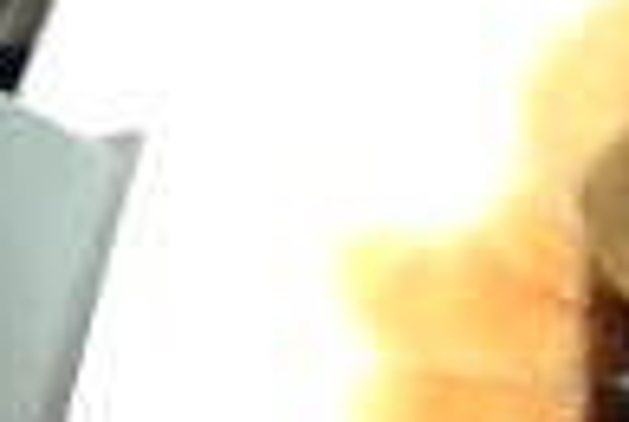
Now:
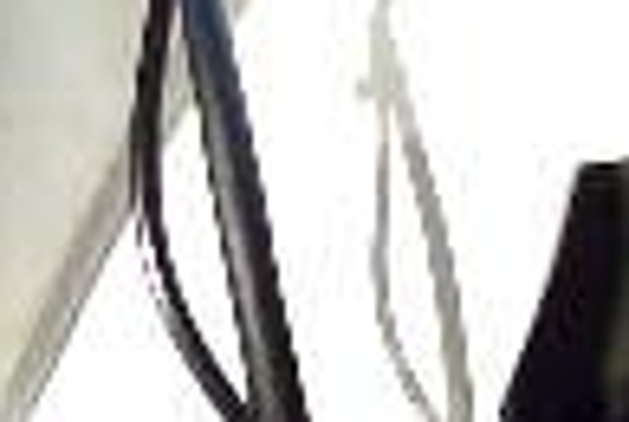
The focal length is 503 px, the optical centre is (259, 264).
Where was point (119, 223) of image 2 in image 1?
out of view
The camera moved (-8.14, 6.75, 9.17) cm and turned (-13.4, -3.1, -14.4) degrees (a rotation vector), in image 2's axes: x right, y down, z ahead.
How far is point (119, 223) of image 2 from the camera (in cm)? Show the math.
In image 1: out of view, so can't triangulate
Depth ≈ 13.9 cm
